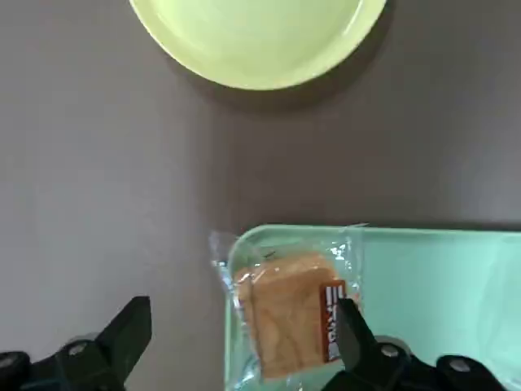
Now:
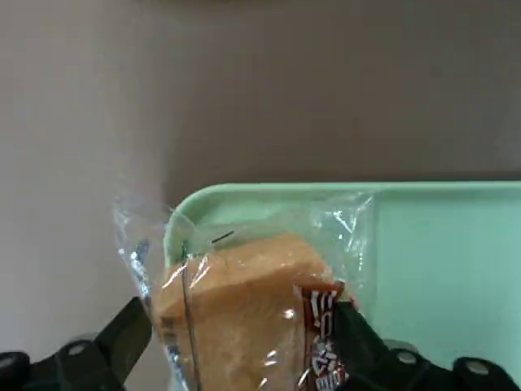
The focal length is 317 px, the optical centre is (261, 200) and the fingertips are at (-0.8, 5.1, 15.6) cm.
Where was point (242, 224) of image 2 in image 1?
[280, 247]
